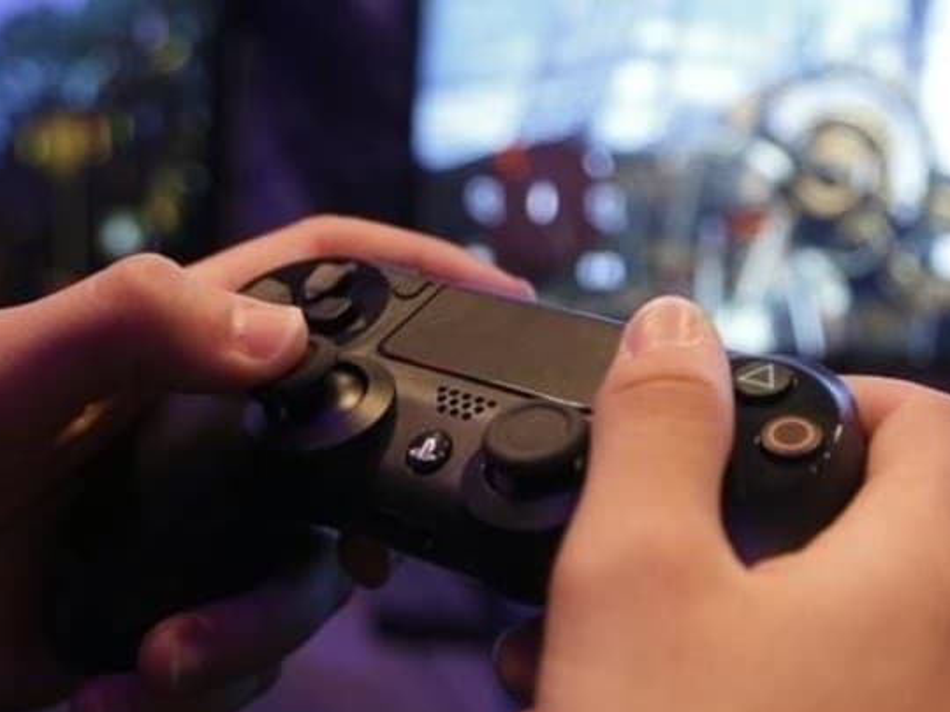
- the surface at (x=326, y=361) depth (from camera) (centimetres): 49
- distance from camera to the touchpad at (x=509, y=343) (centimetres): 50
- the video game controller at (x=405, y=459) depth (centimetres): 48
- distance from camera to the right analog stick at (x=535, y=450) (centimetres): 45
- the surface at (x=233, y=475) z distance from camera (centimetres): 50
